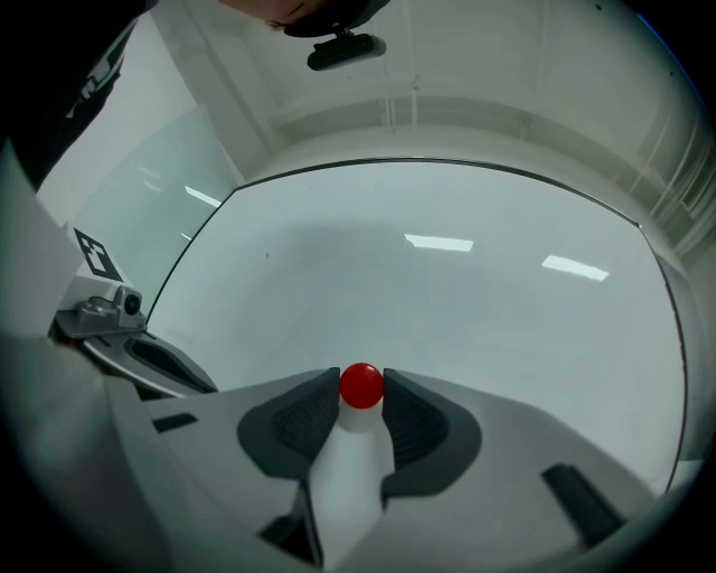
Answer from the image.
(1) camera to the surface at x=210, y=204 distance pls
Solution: 1056 millimetres.
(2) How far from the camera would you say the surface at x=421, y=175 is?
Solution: 244 millimetres.
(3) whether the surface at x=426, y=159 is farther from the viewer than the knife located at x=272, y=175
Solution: There isn't a knife in this view.
